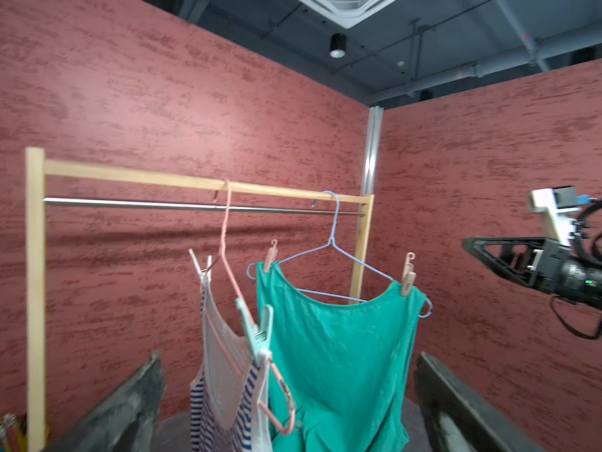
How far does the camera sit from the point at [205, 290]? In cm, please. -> 47.2 cm.
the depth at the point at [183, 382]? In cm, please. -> 69.3 cm.
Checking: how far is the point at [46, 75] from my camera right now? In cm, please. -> 43.9 cm.
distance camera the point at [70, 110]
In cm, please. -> 46.6 cm.
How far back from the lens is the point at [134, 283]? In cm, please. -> 58.1 cm.
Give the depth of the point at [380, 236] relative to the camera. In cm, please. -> 101.8 cm.
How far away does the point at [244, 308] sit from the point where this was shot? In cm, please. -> 22.2 cm.
